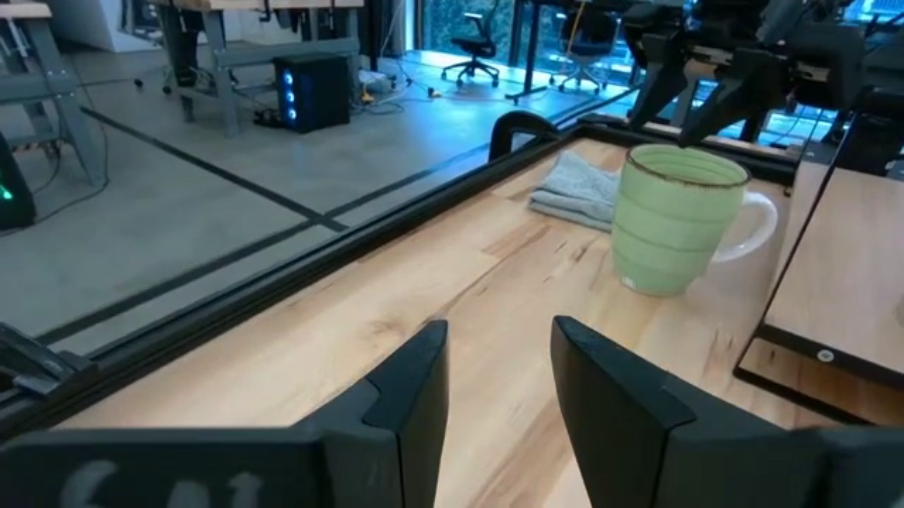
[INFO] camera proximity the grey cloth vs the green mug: green mug
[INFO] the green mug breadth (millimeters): 117
